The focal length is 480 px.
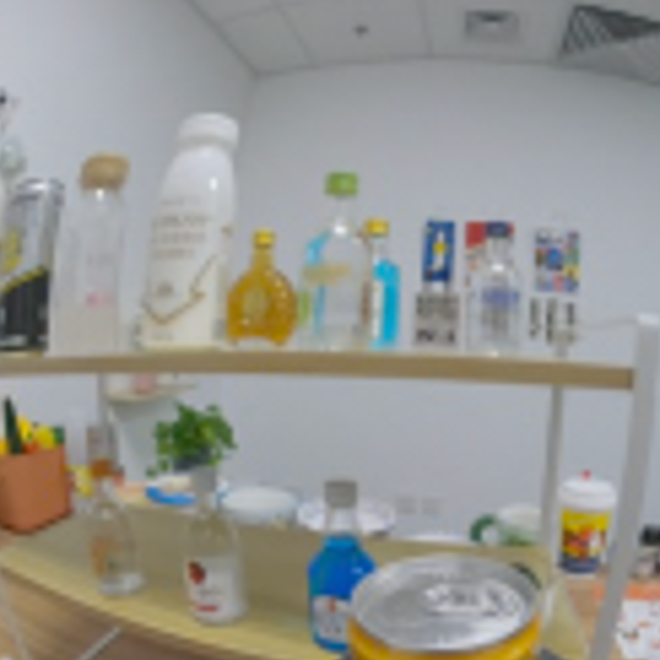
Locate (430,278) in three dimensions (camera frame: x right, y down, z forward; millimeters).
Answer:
(417, -228, 1996)

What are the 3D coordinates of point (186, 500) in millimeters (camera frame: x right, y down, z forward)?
(-226, 243, 660)

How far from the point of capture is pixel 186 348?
0.837ft

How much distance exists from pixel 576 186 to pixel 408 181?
754mm

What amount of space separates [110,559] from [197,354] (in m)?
0.169

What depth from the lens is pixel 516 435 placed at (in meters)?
1.868

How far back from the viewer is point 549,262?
1875 millimetres

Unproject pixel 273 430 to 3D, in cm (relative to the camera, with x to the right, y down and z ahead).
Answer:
(-27.4, 45.4, 216.9)

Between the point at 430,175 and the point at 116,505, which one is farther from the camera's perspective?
the point at 430,175

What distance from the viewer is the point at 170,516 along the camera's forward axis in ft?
1.471

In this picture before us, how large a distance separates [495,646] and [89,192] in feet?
1.142

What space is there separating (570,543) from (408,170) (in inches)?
72.16

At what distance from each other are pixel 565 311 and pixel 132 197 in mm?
1785

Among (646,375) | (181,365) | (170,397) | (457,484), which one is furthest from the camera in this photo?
(457,484)

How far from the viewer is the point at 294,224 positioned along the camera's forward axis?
7.206 ft

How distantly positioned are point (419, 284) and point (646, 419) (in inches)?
73.60

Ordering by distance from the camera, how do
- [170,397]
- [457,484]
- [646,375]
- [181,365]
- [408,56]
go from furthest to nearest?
[408,56], [457,484], [170,397], [181,365], [646,375]

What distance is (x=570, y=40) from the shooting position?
1652 millimetres

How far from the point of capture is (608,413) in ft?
5.771

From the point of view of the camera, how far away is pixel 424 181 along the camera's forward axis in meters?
2.046

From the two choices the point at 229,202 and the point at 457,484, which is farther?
the point at 457,484

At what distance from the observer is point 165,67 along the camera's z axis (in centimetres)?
158.1
